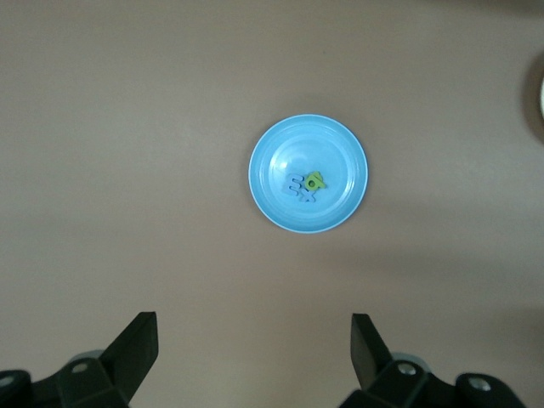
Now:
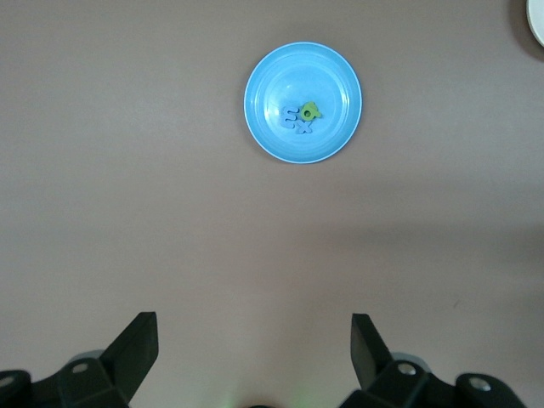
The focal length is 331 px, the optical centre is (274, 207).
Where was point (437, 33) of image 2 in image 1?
[447, 113]
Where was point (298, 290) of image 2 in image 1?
[290, 359]
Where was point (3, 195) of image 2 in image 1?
[7, 236]
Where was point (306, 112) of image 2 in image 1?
[310, 182]
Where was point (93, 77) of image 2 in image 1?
[105, 131]
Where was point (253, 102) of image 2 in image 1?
[258, 167]
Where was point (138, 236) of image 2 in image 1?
[133, 288]
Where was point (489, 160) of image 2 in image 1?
[497, 243]
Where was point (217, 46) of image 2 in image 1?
[227, 110]
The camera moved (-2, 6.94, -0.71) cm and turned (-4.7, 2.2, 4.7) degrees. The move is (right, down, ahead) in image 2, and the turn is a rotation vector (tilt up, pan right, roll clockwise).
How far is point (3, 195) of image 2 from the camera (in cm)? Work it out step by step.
In image 1: (7, 236)
Lens distortion: small
With the camera's turn undone = (7, 236) rotated by (4.7, -2.2, -4.7) degrees = (-10, 232)
Parallax in y = 232 - 195 = 37 px
Pixels from centre = 232 - 207 = 25 px
Depth = (focal length * move down - pixels from centre * move ahead) / parallax = (331 * 6.94 - 25 * (-0.71)) / 37 = (2297.14 - (-17.75)) / 37 = 2314.89 / 37 = 62.6 cm
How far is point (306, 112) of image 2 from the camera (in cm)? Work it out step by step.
In image 1: (310, 182)
Lens distortion: small
With the camera's turn undone = (310, 182) rotated by (4.7, -2.2, -4.7) degrees = (294, 152)
Parallax in y = 152 - 112 = 40 px
Pixels from centre = 152 - 207 = -55 px
Depth = (focal length * move down - pixels from centre * move ahead) / parallax = (331 * 6.94 - (-55) * (-0.71)) / 40 = (2297.14 - 39.05) / 40 = 2258.09 / 40 = 56.5 cm
